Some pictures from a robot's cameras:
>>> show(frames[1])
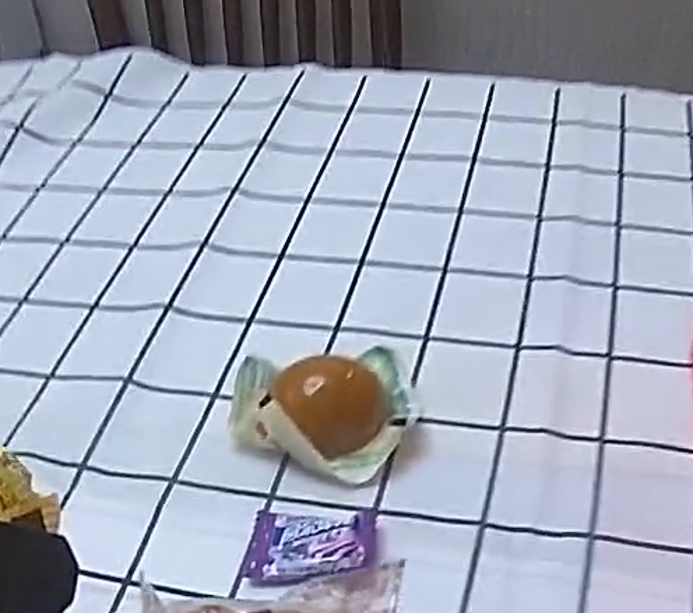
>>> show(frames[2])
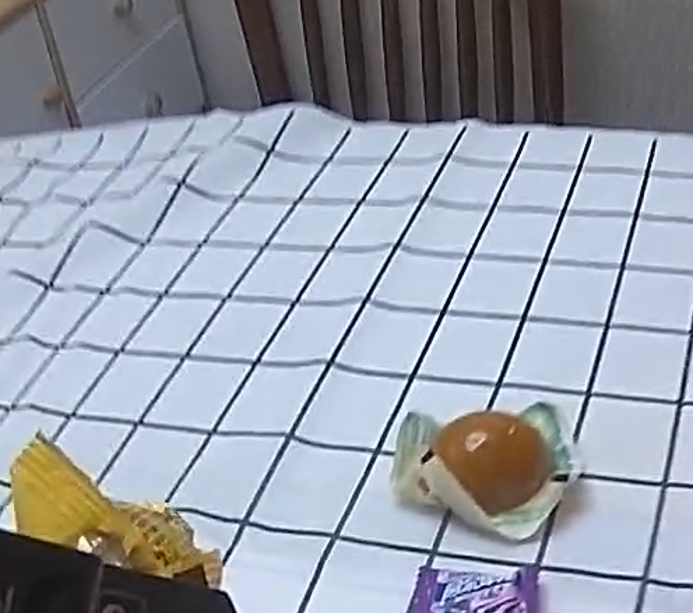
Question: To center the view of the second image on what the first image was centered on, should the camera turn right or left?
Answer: right

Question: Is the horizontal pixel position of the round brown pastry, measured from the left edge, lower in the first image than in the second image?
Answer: yes

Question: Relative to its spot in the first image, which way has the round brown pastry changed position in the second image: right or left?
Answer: right

